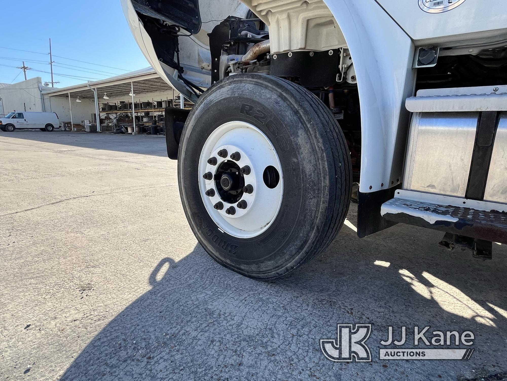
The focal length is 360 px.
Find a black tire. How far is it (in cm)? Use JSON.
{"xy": [299, 168], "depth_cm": 190.7}
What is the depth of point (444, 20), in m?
1.666
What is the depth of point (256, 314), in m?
1.914
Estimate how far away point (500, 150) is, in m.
1.567
